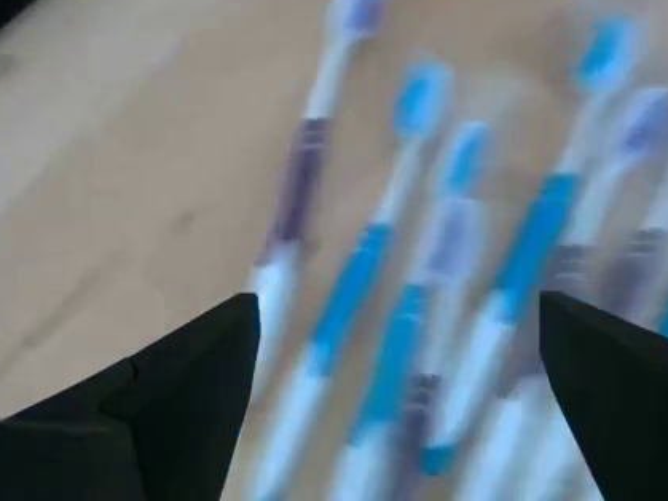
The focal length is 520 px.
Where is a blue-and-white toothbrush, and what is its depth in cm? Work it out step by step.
Location: (609, 59)
Edges: (428, 471), (627, 19)
Size in pixels = √((627 - 428)² + (471 - 19)²) = 494 px
Actual size ≈ 18.9 cm
Depth = focal length · actual size / size in pixels = 520 · 18.9 / 494 = 19.9 cm
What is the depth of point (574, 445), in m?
0.176
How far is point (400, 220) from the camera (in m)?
0.196
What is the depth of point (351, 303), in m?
0.191
